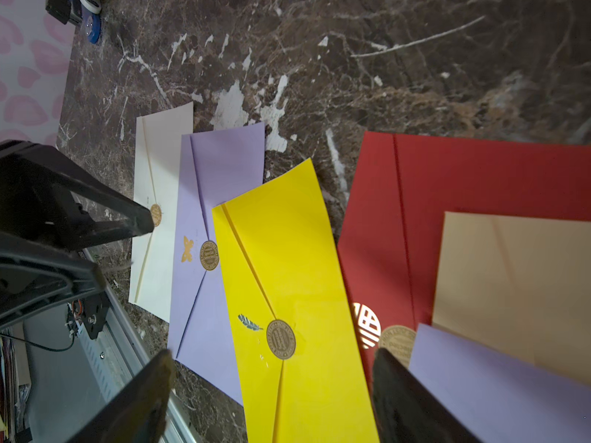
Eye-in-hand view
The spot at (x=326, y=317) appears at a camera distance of 170 mm.
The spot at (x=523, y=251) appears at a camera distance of 123 mm.
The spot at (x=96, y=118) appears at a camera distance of 369 mm.
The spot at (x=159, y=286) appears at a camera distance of 272 mm.
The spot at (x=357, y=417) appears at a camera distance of 159 mm.
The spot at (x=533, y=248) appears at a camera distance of 122 mm.
